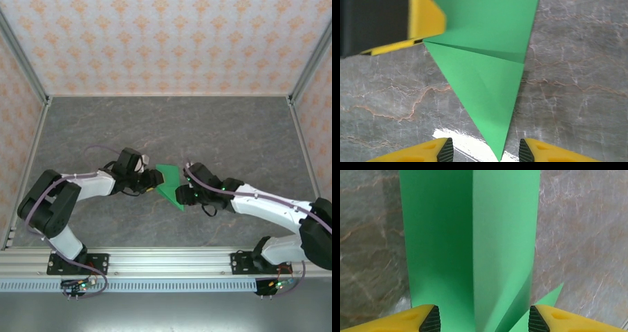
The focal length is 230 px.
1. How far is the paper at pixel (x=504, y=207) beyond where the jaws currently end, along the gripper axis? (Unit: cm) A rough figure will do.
5 centimetres
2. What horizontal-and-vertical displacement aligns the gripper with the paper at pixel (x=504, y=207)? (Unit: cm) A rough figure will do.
1 centimetre to the right, then 3 centimetres up
